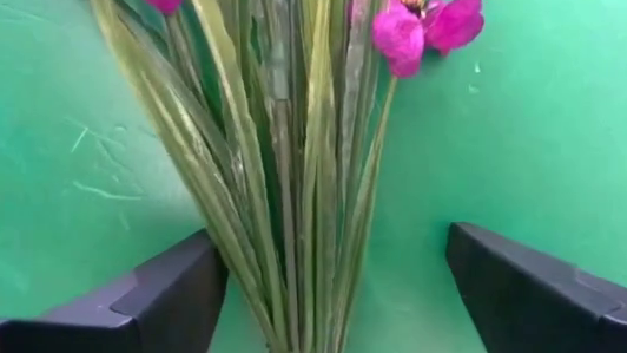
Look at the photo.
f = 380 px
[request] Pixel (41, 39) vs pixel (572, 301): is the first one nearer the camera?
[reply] no
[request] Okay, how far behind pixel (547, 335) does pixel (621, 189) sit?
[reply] approximately 4.2 centimetres
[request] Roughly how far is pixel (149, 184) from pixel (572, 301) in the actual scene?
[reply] approximately 10.8 centimetres
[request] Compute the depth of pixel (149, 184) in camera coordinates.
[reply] approximately 11.5 centimetres
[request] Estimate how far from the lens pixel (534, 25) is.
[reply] approximately 11.0 centimetres
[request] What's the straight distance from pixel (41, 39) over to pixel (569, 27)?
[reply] approximately 15.7 centimetres
